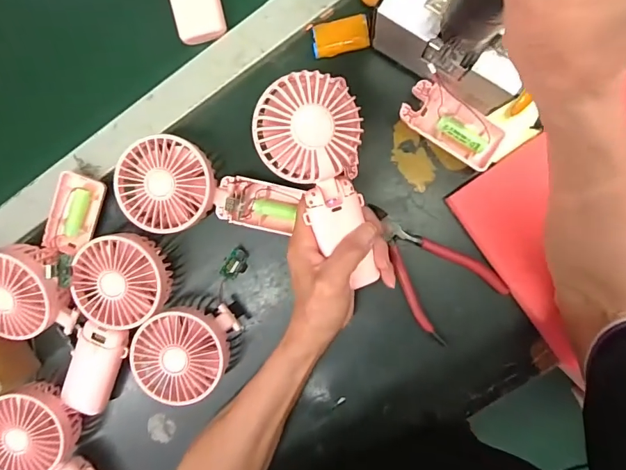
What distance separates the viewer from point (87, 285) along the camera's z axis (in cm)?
39.7

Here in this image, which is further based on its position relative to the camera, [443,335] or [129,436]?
[129,436]

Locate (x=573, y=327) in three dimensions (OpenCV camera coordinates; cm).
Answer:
(21.1, 7.5, 33.4)

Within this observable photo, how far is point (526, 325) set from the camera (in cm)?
39.4

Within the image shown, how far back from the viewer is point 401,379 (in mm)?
404

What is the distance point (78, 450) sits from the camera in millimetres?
437

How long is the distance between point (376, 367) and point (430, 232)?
0.144 metres

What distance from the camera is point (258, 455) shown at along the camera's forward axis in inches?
14.83

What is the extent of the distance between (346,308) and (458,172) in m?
0.169

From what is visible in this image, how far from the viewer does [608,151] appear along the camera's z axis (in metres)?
0.214

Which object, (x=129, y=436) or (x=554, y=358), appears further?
(x=129, y=436)

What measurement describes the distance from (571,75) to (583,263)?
0.177 m

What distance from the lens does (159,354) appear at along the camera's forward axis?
380 mm

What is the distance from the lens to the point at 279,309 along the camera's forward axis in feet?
1.391

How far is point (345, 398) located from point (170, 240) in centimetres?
23.6

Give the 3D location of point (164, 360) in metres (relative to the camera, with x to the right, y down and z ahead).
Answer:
(-0.136, 0.115, 0.379)

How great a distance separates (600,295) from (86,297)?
43.8cm

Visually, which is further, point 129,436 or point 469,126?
point 129,436

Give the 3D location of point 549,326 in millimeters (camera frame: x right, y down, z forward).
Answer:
(216, 84, 377)

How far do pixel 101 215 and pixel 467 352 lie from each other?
15.18 inches

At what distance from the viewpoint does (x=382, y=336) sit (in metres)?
0.417
